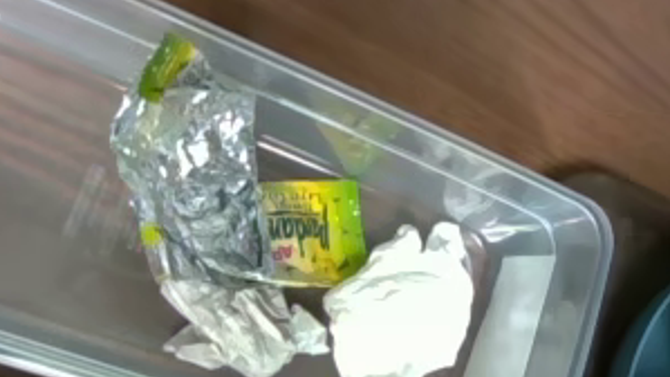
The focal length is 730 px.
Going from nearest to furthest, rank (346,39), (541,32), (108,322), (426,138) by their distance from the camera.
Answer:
(426,138) < (108,322) < (346,39) < (541,32)

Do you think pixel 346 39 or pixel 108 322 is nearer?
pixel 108 322

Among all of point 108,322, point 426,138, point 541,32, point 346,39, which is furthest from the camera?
point 541,32

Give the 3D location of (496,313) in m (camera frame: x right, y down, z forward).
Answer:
(0.085, 0.065, 0.371)

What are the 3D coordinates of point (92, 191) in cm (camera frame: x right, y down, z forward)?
(-11.0, 0.2, 35.1)

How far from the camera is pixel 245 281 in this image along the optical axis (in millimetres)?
320

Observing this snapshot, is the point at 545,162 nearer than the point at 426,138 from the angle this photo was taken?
No

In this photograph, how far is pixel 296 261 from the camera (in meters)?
0.34

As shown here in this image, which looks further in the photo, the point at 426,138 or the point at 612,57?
the point at 612,57

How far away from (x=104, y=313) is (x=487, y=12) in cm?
26.3

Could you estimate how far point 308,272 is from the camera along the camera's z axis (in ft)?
1.14

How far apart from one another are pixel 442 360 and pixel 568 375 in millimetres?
71

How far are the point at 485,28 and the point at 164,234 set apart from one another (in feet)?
0.75

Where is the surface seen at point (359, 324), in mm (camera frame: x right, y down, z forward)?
(12, 64, 343)

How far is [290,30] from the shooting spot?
1.283 ft

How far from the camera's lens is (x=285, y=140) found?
0.36m

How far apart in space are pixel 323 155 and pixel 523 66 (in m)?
0.14

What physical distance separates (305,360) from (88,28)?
0.18 meters

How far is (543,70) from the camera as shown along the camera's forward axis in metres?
0.43

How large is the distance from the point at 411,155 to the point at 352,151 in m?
0.03

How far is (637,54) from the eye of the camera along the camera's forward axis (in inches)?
17.58

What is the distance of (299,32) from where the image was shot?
39.2 cm

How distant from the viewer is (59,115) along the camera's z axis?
35.3 cm
